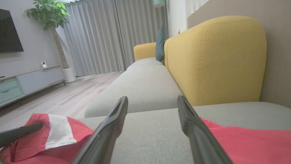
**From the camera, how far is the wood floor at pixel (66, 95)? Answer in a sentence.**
Measured from the camera, the wood floor at pixel (66, 95) is 220cm away.

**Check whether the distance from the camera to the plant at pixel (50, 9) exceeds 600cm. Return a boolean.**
false

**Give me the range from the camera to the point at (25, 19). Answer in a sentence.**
The distance between the lens and the point at (25, 19) is 258cm.

